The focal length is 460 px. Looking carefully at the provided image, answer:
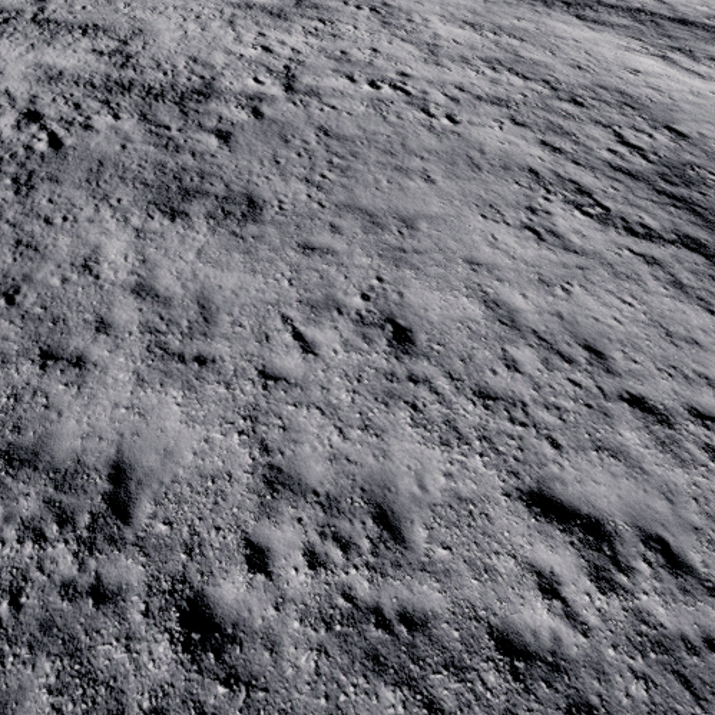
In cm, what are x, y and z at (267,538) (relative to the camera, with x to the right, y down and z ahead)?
(-130, 264, 680)

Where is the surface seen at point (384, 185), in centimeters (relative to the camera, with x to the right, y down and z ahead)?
(83, -508, 1350)

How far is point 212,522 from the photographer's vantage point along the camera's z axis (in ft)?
22.8

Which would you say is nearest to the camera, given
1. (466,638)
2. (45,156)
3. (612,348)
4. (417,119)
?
(466,638)

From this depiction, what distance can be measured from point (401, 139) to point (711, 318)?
422 inches

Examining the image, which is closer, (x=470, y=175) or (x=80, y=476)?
(x=80, y=476)

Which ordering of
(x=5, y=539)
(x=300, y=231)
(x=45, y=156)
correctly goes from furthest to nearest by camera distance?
(x=45, y=156) → (x=300, y=231) → (x=5, y=539)

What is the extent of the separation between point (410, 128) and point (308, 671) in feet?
52.5

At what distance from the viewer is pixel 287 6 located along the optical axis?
25196 mm

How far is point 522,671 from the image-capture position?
18.6ft

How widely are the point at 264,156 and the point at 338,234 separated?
458cm

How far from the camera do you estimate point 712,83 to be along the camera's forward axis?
20.4m

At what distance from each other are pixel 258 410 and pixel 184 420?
4.12ft

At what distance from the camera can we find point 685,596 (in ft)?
20.6

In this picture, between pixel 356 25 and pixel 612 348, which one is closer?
pixel 612 348

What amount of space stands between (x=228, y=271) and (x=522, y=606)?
8817 mm

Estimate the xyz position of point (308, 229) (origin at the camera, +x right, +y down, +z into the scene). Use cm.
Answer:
(-123, -330, 1194)

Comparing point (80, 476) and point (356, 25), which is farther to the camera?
point (356, 25)

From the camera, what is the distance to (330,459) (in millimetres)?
7654

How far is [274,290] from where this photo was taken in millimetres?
10419

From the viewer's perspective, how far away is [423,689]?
554 cm

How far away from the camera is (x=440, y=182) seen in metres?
13.7

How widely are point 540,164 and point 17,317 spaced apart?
14902 mm
